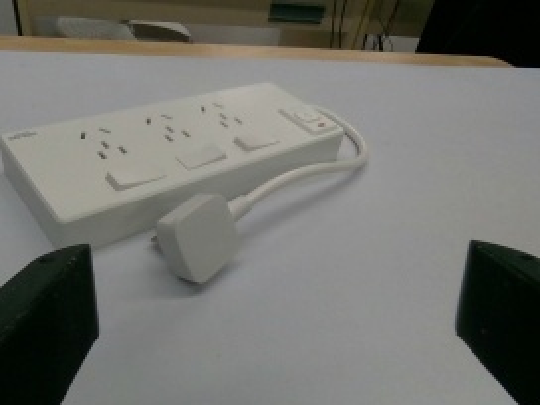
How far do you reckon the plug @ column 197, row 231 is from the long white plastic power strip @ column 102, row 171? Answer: Around 70 mm
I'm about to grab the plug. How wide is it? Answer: Around 39 mm
